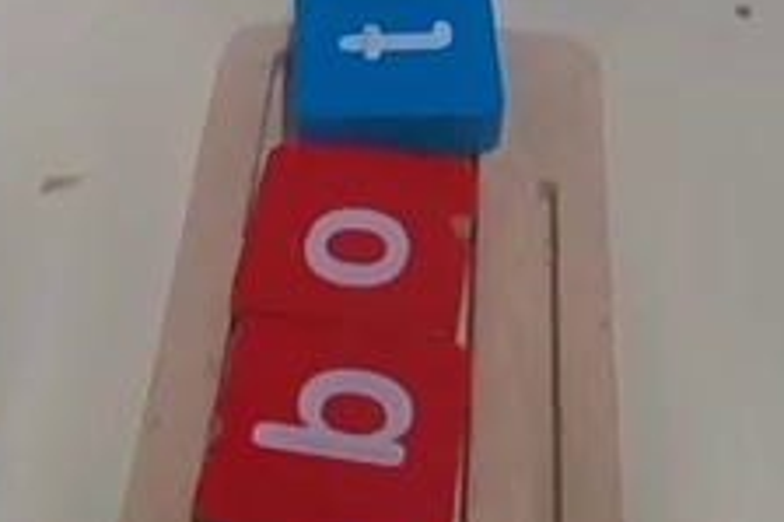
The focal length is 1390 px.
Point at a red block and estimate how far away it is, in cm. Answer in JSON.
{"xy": [337, 457], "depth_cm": 16.7}
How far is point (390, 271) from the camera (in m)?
0.186
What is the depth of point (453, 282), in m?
0.184
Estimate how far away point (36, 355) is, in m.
0.194
